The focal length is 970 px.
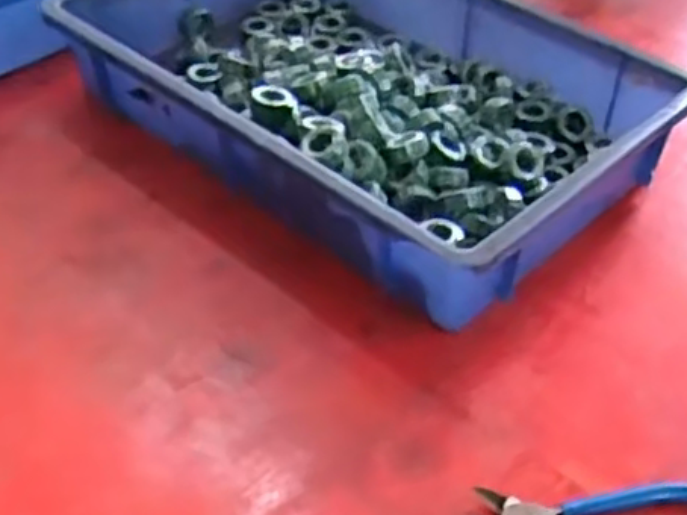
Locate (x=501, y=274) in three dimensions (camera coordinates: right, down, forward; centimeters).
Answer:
(10.0, 1.1, 60.3)

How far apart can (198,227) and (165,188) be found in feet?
0.167

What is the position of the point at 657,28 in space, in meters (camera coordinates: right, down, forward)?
(0.309, -0.226, 0.933)

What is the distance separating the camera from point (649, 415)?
1.874 ft

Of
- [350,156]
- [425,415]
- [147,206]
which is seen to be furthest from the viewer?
[147,206]

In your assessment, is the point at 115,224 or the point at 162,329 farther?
the point at 115,224

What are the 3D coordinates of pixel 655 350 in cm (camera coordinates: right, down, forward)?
(20.1, 6.0, 61.1)

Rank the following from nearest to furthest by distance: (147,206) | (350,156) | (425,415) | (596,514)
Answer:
1. (596,514)
2. (425,415)
3. (350,156)
4. (147,206)

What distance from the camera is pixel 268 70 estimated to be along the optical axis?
29.61 inches

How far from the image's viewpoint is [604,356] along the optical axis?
60.6 cm

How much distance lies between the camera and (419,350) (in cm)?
60.1

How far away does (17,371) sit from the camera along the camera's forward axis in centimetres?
58.7

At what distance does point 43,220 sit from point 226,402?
0.723 ft

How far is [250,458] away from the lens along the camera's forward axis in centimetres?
54.6

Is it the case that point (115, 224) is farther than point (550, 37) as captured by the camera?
No

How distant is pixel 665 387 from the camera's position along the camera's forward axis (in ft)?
1.925

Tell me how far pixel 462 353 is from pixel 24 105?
16.70 inches

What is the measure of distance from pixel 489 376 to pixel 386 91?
0.791ft

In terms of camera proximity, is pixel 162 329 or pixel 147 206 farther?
pixel 147 206

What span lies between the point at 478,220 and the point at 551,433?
153 millimetres

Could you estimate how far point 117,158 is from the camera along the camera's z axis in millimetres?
746

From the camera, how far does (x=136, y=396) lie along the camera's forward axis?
57.4 cm

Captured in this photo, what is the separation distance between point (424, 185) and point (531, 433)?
0.190 m
